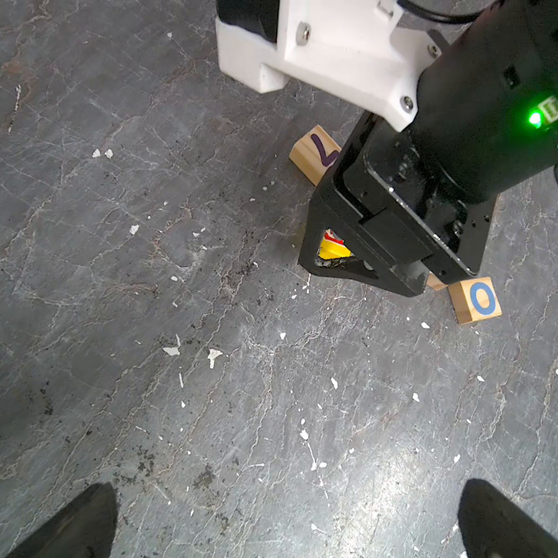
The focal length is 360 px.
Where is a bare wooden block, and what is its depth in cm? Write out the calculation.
Location: (315, 151)
Opposite edges: (300, 169), (331, 138)
Size in the image = sqrt((331 - 300)^2 + (169 - 138)^2) = 44 px
True size ≈ 3.3 cm
Depth = focal length * true size / size in the image = 360 * 3.3 / 44 = 27.0 cm
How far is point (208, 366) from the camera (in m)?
0.216
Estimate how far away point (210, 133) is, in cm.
25.7
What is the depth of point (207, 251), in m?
0.234
